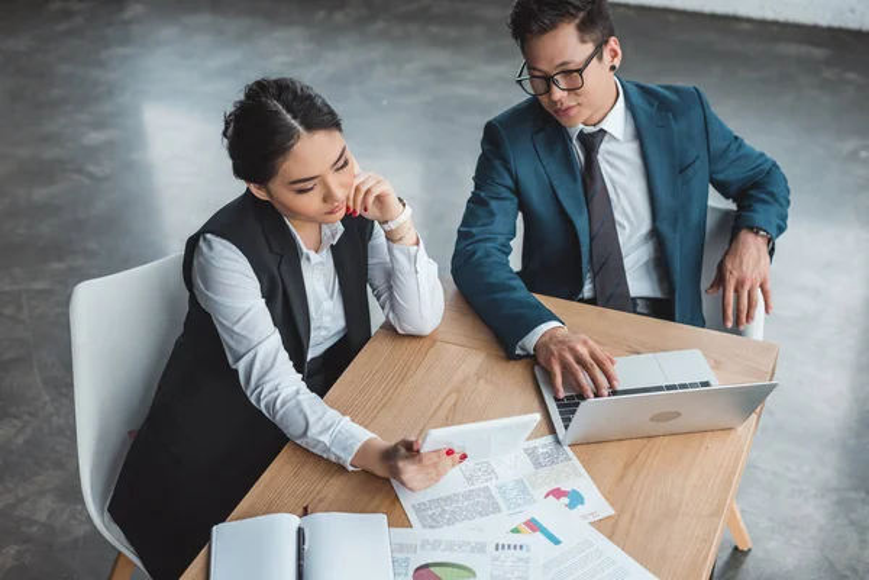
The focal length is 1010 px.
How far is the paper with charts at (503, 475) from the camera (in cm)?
162.1
